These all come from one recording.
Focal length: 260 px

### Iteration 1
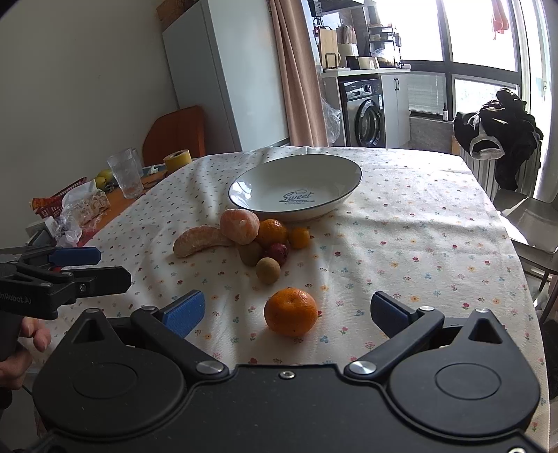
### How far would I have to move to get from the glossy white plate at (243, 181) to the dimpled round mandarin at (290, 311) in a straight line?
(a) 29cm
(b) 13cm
(a)


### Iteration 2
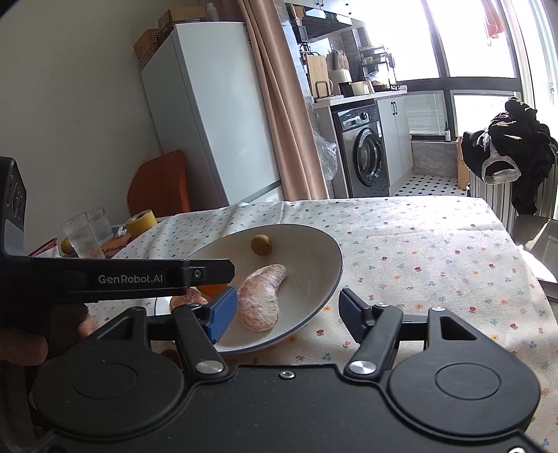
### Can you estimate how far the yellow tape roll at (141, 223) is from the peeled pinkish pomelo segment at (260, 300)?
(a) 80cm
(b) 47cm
(b)

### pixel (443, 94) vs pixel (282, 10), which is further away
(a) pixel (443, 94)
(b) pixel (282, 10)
(a)

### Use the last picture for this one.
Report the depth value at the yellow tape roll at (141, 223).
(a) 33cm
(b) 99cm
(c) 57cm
(c)


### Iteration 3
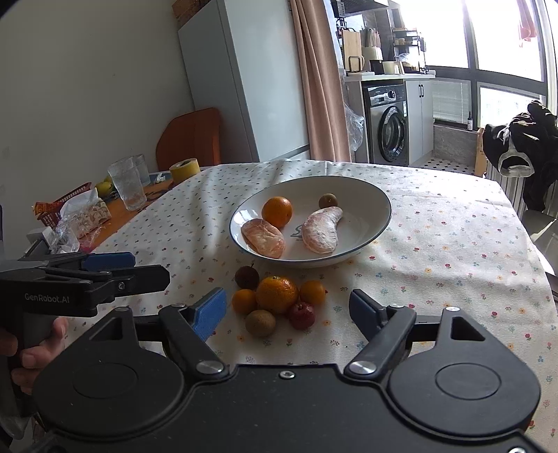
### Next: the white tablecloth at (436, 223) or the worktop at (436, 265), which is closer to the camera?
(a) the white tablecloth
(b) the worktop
(b)

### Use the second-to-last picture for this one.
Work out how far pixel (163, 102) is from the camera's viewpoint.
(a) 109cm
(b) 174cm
(a)

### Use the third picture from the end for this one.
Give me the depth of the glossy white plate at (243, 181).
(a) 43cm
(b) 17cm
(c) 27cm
(a)


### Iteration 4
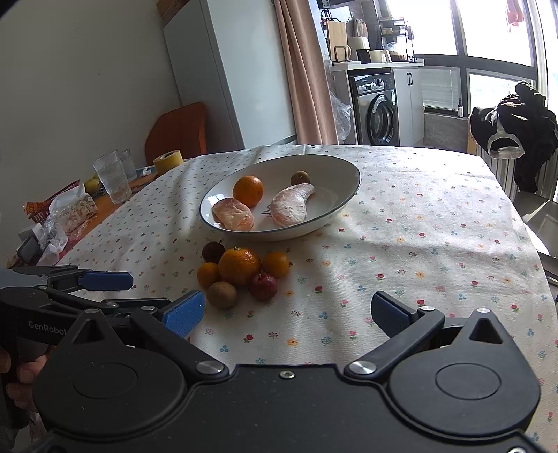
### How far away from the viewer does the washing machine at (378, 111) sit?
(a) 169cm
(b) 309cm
(a)


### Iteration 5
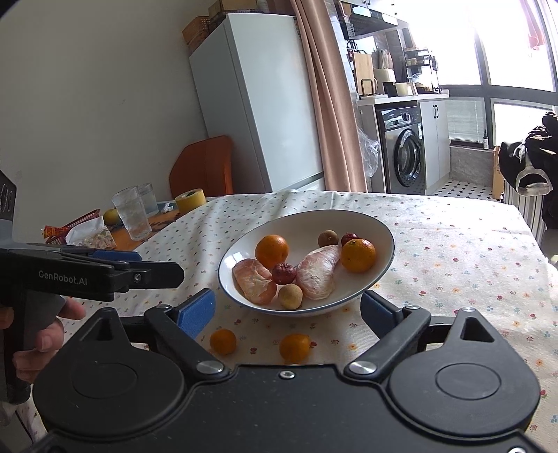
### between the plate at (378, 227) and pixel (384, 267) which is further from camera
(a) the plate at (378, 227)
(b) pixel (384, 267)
(a)


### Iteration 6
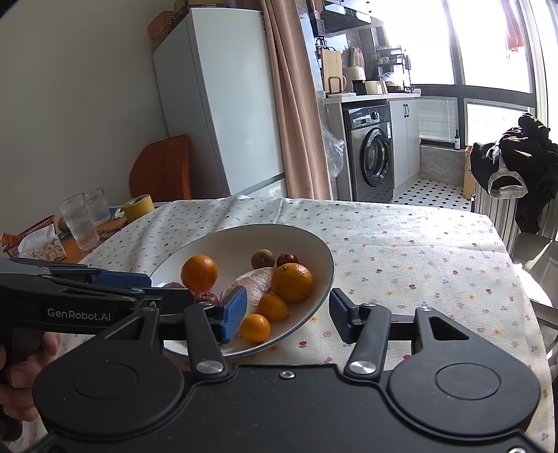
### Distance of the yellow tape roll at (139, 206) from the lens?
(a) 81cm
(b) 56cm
(b)

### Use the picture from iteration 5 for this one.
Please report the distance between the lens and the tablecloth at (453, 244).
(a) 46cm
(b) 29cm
(b)

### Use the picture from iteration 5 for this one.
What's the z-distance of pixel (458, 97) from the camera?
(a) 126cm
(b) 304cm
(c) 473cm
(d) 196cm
(d)

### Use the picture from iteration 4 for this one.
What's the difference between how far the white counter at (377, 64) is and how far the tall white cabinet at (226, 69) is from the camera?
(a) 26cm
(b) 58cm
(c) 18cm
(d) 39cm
(b)

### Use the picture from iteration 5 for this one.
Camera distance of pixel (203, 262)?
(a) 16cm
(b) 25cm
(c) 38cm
(c)

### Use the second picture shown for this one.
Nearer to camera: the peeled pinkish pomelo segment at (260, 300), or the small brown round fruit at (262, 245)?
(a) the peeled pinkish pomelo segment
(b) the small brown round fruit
(a)

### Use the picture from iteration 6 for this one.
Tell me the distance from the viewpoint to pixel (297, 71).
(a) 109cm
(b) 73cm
(a)

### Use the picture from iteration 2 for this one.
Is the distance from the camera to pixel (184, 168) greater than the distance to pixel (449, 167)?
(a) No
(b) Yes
(a)

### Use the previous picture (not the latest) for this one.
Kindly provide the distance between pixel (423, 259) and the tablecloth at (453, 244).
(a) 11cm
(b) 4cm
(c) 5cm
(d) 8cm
(c)

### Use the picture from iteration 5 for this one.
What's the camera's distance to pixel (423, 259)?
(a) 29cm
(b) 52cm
(a)

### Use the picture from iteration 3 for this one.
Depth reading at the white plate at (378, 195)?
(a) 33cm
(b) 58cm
(a)

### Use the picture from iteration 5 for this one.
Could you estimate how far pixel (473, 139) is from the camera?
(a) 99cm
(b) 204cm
(b)

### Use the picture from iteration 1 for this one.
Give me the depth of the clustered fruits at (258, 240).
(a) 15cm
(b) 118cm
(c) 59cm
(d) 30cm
(d)

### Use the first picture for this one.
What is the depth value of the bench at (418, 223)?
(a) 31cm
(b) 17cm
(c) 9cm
(a)

